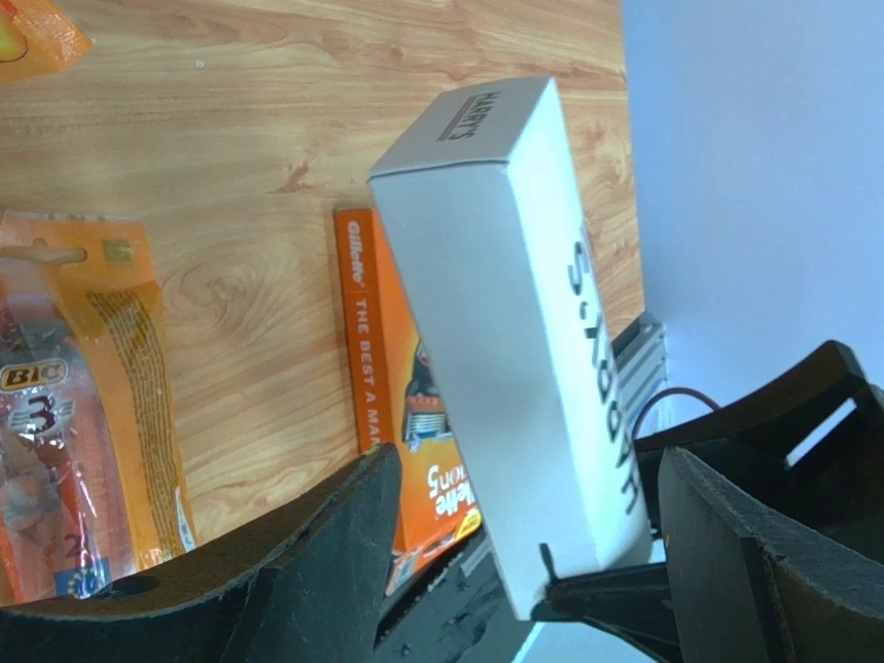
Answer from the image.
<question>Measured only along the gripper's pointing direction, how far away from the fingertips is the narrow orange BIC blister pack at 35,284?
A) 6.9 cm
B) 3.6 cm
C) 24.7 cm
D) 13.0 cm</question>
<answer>A</answer>
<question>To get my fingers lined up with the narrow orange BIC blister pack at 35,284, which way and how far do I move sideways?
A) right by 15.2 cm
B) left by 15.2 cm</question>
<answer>B</answer>
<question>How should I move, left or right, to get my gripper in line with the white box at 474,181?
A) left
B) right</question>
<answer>A</answer>
